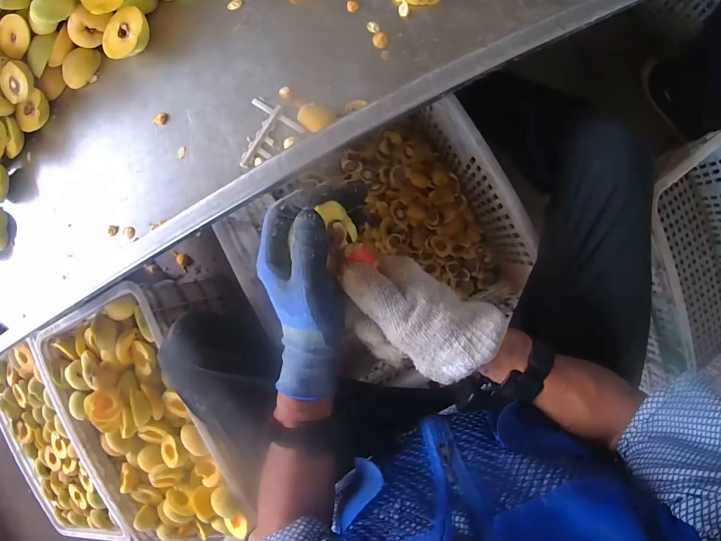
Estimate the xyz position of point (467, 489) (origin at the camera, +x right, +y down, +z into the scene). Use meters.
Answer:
(0.085, 0.165, 0.259)

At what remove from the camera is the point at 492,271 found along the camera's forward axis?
727 millimetres

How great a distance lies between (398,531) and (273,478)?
0.132 m

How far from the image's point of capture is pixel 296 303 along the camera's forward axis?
29.3cm

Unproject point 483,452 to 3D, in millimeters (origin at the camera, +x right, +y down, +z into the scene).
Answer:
(102, 147, 287)

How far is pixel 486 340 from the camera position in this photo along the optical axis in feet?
0.954

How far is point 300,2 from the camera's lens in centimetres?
35.2

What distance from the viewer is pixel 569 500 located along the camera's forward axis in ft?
0.657

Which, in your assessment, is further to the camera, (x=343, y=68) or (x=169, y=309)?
(x=169, y=309)

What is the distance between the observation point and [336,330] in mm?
328

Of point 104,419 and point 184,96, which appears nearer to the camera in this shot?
point 184,96

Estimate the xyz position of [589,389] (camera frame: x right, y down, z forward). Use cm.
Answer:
(20.4, 10.9, 30.0)

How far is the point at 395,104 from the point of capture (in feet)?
0.991

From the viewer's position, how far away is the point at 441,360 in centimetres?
30.5

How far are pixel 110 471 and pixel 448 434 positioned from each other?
0.713 m

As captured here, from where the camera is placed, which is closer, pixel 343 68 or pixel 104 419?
pixel 343 68

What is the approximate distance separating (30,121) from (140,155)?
226 mm

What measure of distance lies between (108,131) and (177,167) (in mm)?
123

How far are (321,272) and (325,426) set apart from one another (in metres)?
0.232

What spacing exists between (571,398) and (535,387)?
0.040 metres

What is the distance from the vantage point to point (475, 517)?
227 millimetres
